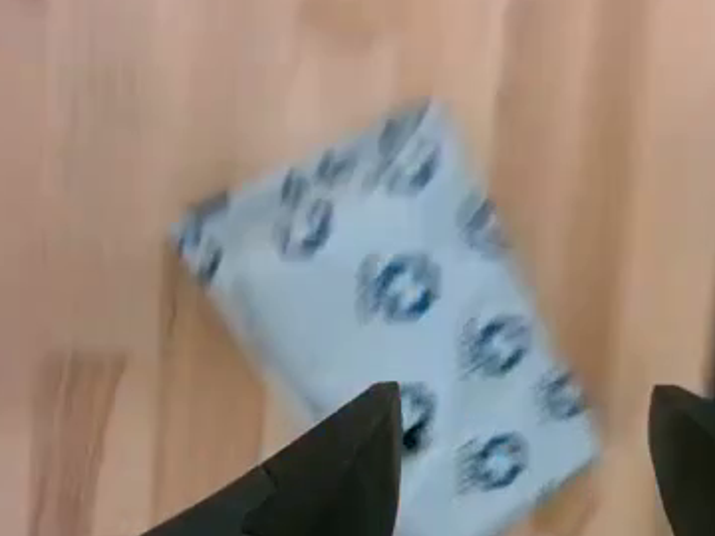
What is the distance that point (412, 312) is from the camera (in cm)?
28.4

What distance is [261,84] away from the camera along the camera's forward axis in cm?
31.3

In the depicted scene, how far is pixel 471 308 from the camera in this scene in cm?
29.6

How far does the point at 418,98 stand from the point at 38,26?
0.538 feet

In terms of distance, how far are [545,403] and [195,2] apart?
0.248 meters

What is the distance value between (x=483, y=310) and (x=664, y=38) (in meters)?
0.206

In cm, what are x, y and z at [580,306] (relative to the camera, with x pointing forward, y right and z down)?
(35.1, 12.7, 2.2)

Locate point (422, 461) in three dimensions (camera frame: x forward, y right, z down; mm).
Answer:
(284, 29, 87)

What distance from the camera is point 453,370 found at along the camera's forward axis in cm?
29.0

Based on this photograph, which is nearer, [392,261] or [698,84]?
[392,261]

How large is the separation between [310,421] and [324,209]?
0.294ft

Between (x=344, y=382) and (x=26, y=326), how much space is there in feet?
0.444

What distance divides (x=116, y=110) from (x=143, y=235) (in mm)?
54

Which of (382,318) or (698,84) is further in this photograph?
(698,84)

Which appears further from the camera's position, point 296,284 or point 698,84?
point 698,84

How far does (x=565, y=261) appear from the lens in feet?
1.142

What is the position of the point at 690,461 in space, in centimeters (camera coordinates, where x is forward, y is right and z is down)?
(8.1, 4.6, 2.7)

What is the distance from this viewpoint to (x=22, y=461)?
296mm

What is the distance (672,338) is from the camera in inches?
14.40

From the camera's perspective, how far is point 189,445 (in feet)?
1.016

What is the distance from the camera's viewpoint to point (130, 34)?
30.1cm
